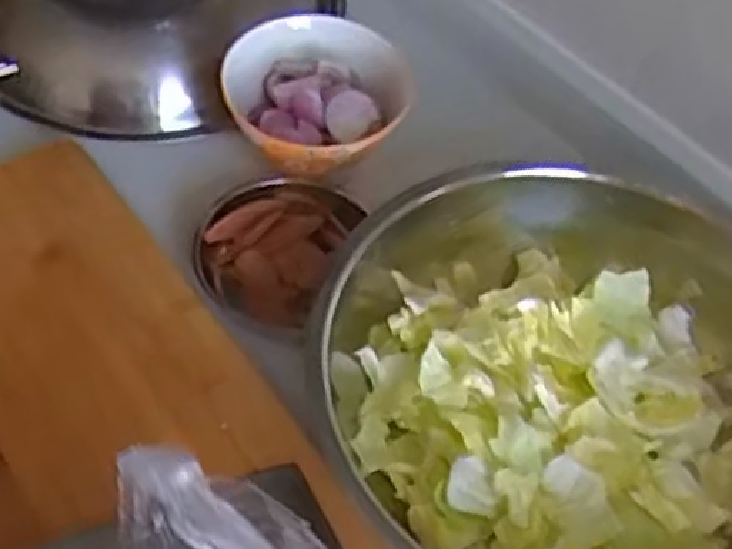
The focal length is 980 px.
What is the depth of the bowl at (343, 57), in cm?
67.9
